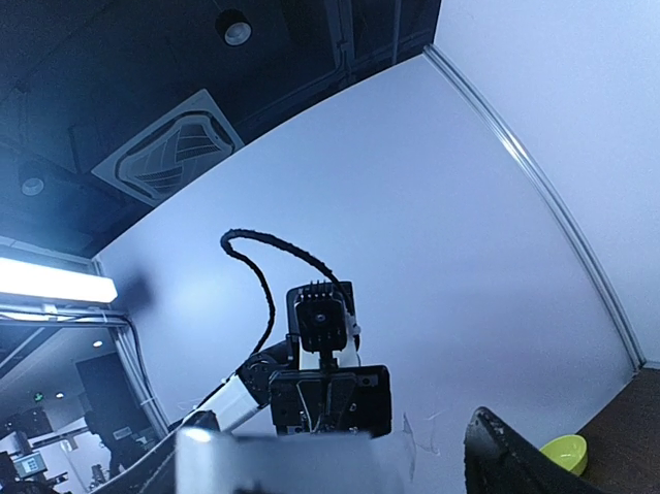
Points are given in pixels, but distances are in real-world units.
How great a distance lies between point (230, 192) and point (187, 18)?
4.670 feet

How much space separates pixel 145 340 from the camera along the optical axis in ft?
2.39

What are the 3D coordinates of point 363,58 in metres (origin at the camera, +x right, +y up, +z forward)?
(0.247, 1.434, 2.391)

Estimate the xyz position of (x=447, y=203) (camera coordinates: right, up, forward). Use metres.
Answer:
(0.247, 0.091, 0.705)

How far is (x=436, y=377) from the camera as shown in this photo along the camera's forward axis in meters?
0.65

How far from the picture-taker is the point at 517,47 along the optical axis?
526 millimetres

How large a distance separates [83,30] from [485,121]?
1.87m

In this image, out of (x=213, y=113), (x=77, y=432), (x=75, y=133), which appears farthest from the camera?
(x=77, y=432)

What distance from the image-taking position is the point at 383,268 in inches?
27.44

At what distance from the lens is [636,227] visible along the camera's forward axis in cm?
46.7

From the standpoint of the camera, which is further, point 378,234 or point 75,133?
point 75,133

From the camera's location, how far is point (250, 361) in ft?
1.24

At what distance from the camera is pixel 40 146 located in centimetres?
158.2

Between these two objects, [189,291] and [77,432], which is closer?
[189,291]

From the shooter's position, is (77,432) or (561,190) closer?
(561,190)

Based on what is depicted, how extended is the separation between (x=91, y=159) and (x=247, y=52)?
1.23 m

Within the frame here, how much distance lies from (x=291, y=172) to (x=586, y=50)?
2.055 feet

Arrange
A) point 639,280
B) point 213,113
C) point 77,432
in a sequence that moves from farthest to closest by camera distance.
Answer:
point 77,432, point 213,113, point 639,280

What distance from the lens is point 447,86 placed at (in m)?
0.76

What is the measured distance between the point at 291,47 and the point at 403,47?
991 mm

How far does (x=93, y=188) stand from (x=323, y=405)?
2.51 metres

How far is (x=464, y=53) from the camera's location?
2.279 feet

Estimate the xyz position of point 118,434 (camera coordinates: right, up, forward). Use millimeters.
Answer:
(-537, -476, 688)
